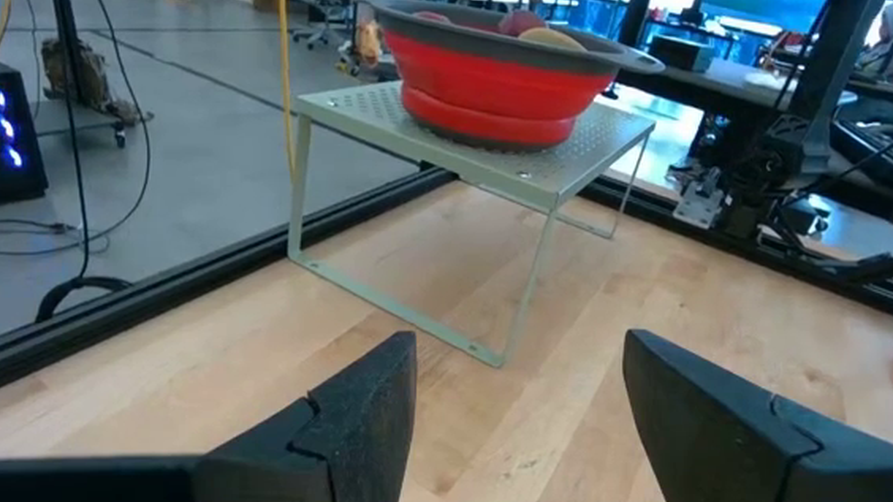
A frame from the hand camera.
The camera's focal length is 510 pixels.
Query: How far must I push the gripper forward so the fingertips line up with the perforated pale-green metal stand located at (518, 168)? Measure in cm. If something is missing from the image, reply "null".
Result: 25.9
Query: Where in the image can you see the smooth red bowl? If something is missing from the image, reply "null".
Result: (499, 78)
